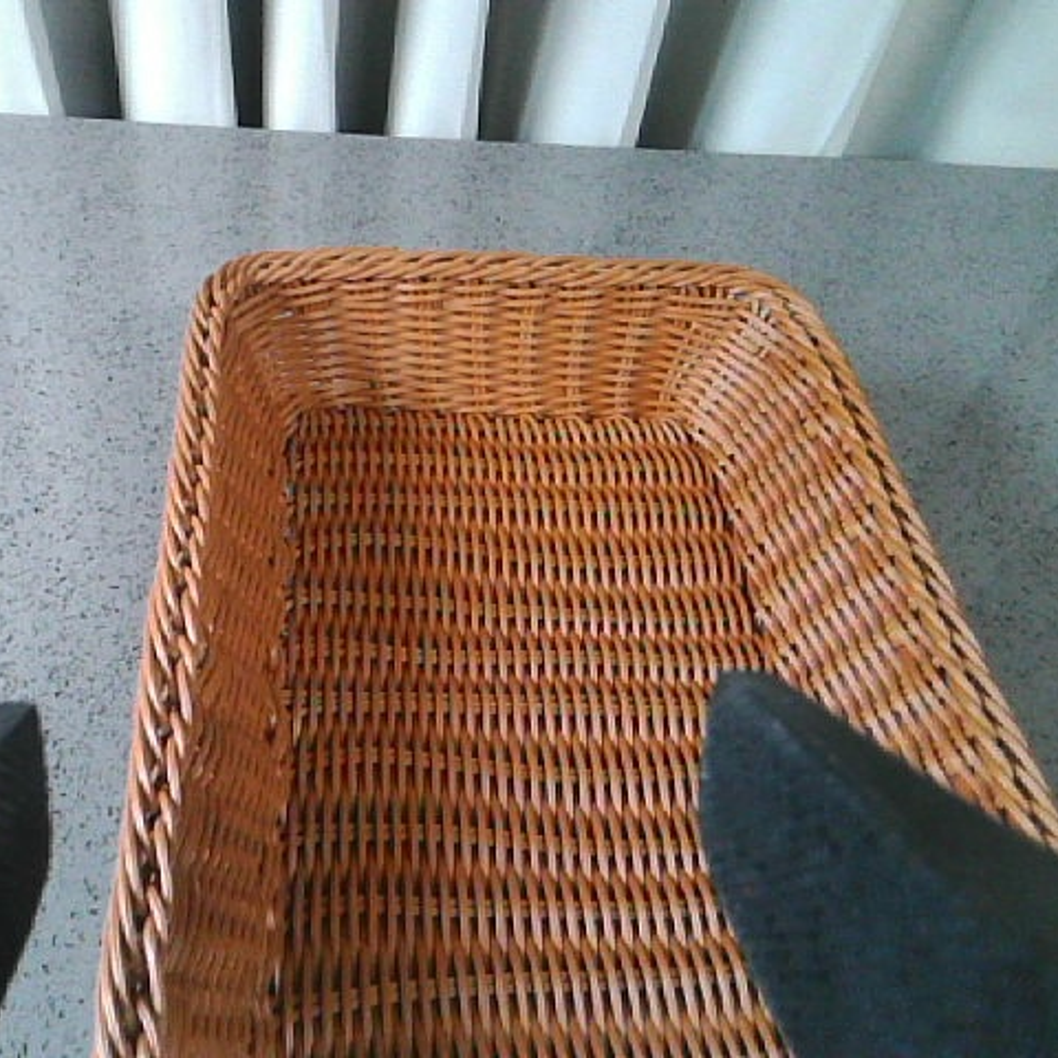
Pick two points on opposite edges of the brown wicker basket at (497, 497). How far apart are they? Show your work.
Actual span ≈ 24.0 cm
Edges: (144, 652), (979, 652)
Span in the image = 979 - 144 = 835 px
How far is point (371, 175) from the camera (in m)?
0.58
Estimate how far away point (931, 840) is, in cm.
7.9
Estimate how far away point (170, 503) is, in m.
0.34
